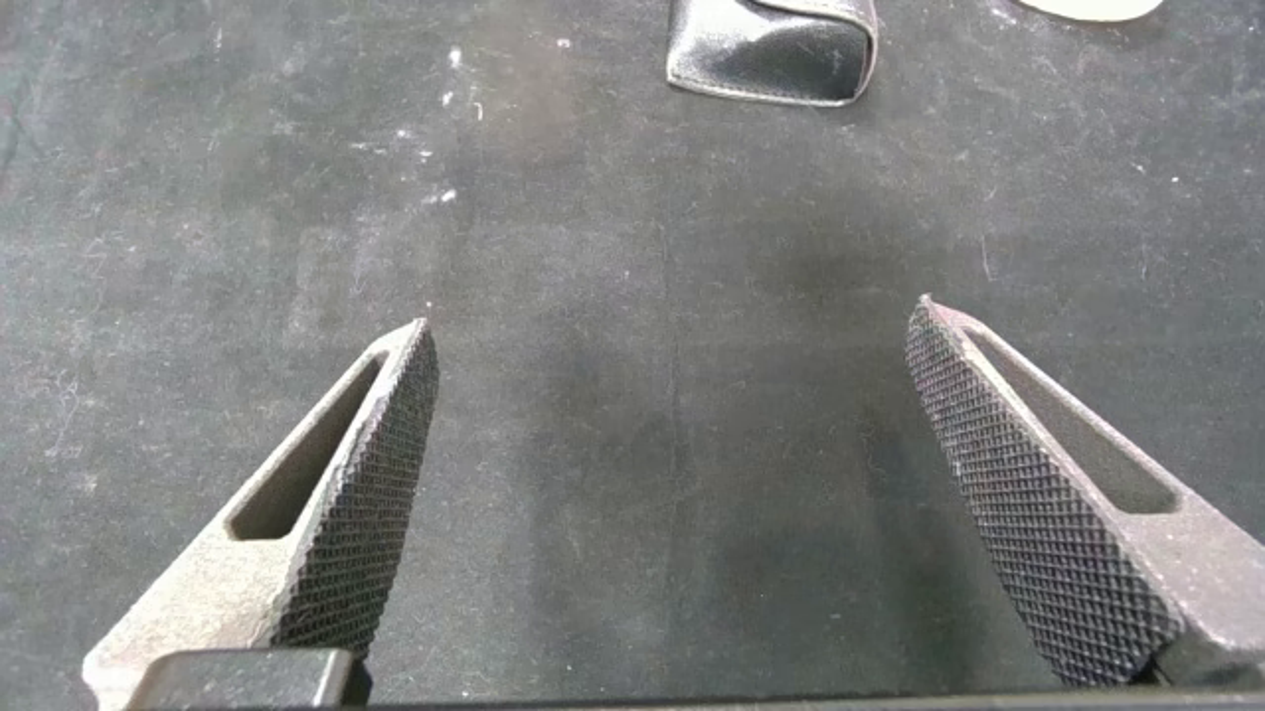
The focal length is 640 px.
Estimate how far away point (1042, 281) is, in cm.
20.9
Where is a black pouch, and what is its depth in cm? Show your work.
Location: (773, 48)
Edge pixels: (667, 54), (876, 54)
Size in pixels = 876 - 667 = 209 px
Physical size ≈ 7.9 cm
Distance from the camera = focal length × physical size / size in pixels = 640 × 7.9 / 209 = 24.2 cm
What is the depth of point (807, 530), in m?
0.18
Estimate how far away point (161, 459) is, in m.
0.19
